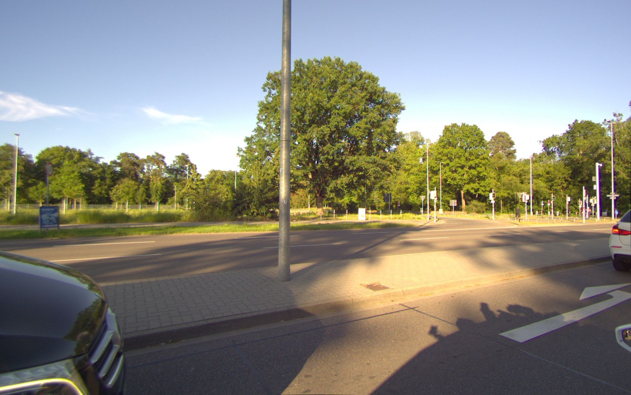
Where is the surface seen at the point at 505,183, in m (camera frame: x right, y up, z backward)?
(44.60, 3.77, -76.90)

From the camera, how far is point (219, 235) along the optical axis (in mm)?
13378

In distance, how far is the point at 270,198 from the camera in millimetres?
27371

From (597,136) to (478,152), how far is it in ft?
72.0

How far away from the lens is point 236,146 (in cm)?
4409

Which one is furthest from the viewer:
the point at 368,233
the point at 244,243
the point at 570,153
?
the point at 570,153

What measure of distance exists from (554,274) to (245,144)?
1626 inches

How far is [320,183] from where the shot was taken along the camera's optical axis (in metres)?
42.1

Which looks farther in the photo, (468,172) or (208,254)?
(468,172)

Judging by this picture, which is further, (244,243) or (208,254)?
(244,243)

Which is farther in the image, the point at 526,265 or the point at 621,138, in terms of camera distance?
the point at 621,138

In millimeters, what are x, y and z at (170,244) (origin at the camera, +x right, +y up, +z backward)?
(-4678, -1371, -10280)

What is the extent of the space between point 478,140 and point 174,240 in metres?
78.9

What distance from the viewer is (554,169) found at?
233 feet

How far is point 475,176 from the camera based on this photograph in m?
79.7

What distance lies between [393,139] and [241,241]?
3393 cm

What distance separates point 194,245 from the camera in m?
10.4

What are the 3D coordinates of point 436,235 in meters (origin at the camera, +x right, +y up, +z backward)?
(5.27, -1.51, -14.41)

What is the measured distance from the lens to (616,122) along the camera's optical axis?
172 ft

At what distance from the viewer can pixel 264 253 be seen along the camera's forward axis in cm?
863

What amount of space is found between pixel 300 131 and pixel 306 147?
112 inches

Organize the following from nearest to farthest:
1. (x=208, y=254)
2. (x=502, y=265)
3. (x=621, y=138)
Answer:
(x=502, y=265)
(x=208, y=254)
(x=621, y=138)

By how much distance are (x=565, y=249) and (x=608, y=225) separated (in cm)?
262
